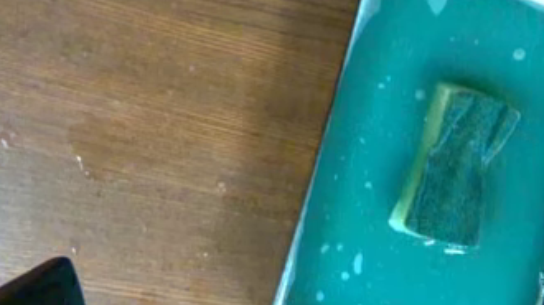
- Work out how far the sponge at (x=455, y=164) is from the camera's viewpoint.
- 0.329 m
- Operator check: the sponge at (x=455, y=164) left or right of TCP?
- Right
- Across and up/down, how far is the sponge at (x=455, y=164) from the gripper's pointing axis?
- 0.066 m to the right / 0.110 m down
